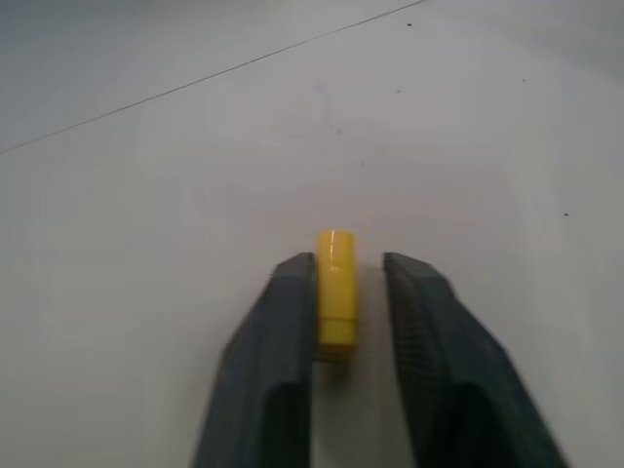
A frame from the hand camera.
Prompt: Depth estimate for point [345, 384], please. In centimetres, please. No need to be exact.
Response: 9 cm

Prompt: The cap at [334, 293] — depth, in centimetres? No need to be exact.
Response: 9 cm

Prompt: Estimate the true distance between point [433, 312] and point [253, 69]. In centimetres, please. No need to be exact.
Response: 14 cm

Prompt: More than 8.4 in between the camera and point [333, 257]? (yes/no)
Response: No

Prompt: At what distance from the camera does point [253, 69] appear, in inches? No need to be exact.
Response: 7 in

